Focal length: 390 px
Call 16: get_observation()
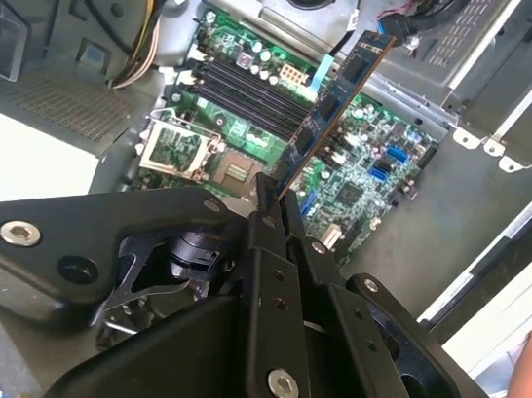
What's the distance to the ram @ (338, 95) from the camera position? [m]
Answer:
Approximately 0.144 m.
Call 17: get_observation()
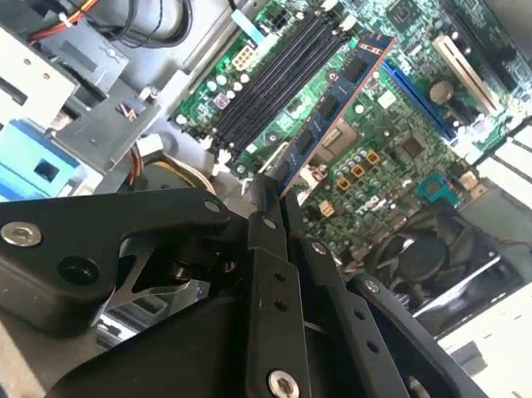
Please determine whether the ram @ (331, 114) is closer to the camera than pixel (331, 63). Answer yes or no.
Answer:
Yes.
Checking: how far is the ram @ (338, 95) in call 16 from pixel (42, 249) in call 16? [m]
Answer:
Approximately 0.112 m.
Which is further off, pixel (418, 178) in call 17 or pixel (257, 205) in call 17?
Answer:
Pixel (418, 178) in call 17.
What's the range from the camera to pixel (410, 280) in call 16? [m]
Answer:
Approximately 0.331 m.
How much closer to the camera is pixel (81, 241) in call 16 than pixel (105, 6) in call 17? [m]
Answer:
0.242 m.
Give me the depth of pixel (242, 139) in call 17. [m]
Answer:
Approximately 0.355 m.
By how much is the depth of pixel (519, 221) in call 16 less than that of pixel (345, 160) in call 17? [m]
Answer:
0.141 m.
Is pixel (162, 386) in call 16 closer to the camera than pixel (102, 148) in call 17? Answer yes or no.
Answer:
Yes.
